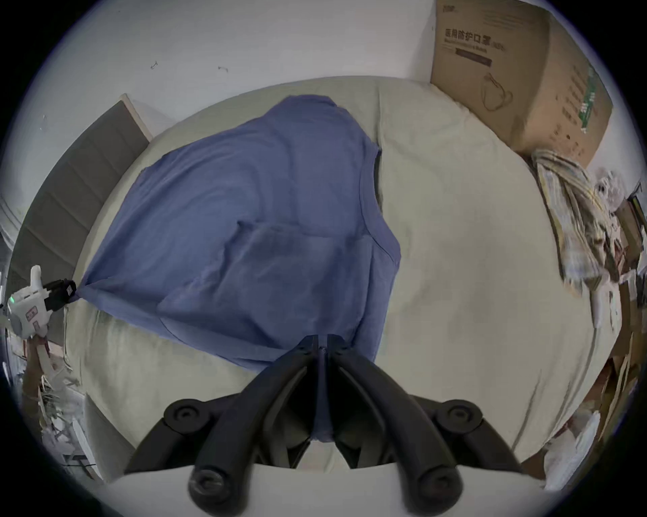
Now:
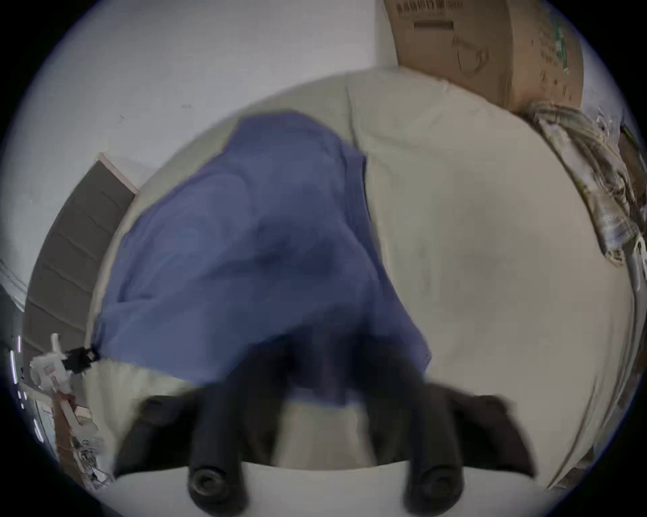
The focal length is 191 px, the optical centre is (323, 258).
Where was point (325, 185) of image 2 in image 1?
[352, 166]
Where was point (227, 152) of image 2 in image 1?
[270, 121]
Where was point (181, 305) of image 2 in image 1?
[212, 231]
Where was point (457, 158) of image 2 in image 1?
[452, 171]
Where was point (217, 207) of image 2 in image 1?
[259, 162]
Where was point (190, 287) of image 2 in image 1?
[224, 219]
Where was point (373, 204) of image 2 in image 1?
[384, 187]
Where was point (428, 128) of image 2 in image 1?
[437, 145]
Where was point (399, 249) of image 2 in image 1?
[397, 218]
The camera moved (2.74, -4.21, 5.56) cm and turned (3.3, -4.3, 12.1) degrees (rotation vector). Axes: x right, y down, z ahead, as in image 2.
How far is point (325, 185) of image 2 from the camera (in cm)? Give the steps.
Same point in image 1: (352, 166)
Lens distortion: too large to triangulate
Depth by eye ~ 17.7 cm
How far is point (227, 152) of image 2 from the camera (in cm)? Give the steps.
Same point in image 1: (270, 121)
Lens distortion: too large to triangulate
Depth by eye ~ 24.9 cm
